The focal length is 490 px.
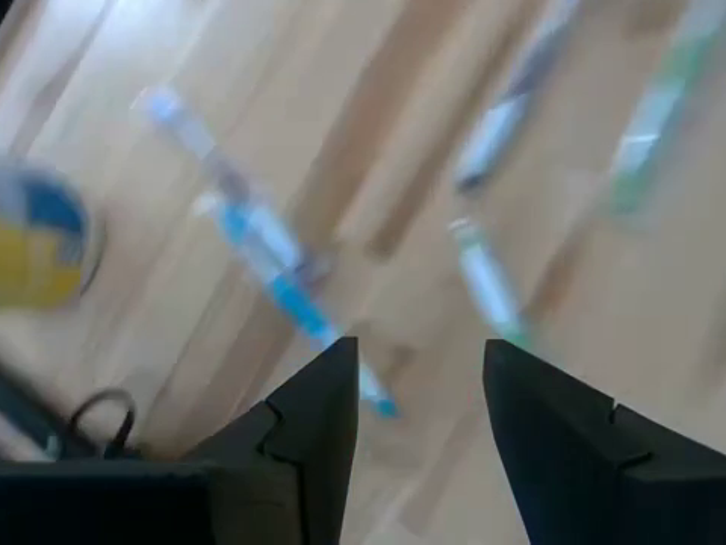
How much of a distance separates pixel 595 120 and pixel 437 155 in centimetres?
10.1

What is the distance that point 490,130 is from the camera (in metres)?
0.314

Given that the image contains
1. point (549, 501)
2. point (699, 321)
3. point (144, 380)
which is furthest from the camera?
point (144, 380)

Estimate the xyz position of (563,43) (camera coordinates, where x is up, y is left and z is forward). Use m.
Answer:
(0.150, -0.131, 0.317)

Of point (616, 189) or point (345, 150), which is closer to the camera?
point (616, 189)

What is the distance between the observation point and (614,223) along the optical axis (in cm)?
29.8

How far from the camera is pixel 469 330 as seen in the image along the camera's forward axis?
311mm

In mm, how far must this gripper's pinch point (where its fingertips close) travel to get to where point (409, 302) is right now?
213

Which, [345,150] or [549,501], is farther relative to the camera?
[345,150]

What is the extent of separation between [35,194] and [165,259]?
0.297 feet

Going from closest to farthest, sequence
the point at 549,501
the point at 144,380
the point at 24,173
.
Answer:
the point at 549,501 < the point at 24,173 < the point at 144,380

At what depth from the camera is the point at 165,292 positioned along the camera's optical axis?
0.362m

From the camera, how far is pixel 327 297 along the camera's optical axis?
0.335m

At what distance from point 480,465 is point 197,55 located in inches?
14.10

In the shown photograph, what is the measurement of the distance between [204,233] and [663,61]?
32.7 cm

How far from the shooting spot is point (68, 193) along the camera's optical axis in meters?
0.360

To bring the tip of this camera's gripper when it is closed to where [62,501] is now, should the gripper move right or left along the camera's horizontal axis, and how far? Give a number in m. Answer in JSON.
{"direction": "left", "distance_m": 0.034}

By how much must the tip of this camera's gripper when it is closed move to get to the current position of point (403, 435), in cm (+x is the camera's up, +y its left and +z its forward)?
(-8.5, -1.3, 20.4)

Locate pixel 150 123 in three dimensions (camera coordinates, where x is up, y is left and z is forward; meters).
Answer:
(0.115, 0.164, 0.381)

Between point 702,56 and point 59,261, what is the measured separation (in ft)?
1.456

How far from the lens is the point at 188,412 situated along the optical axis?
34.8 cm

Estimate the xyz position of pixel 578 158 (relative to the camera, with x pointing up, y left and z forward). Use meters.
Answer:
(0.073, -0.137, 0.307)

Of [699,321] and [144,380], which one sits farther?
[144,380]

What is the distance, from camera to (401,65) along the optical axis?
341mm

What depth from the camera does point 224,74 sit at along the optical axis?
37.1 centimetres

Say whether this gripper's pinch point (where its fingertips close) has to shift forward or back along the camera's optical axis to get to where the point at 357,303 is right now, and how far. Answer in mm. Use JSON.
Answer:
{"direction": "forward", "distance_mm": 220}

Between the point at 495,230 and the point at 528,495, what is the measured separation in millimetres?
248
